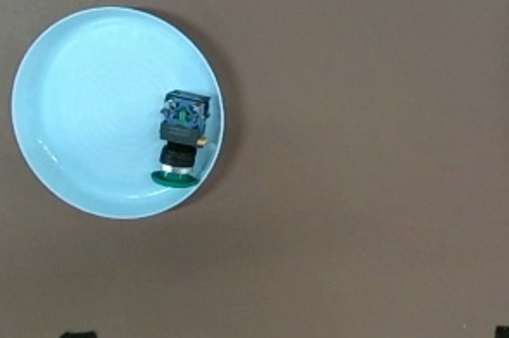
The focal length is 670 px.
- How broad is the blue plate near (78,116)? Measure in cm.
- Approximately 18.7 cm
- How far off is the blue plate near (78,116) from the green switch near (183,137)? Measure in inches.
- Approximately 4.2 in
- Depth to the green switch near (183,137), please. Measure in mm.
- Approximately 558 mm
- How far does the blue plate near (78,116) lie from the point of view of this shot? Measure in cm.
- Approximately 58.7 cm
